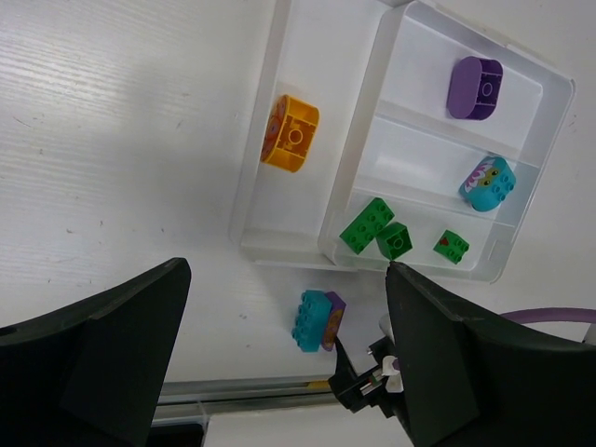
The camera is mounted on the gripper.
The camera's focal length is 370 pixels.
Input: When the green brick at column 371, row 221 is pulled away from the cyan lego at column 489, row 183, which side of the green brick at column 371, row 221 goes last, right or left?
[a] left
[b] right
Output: [b]
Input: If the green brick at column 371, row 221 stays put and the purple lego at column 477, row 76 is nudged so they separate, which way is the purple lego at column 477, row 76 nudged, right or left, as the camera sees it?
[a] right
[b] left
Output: [a]
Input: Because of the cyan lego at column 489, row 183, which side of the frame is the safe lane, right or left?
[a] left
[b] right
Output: [a]
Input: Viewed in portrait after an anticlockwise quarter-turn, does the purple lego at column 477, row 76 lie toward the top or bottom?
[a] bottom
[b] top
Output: [b]
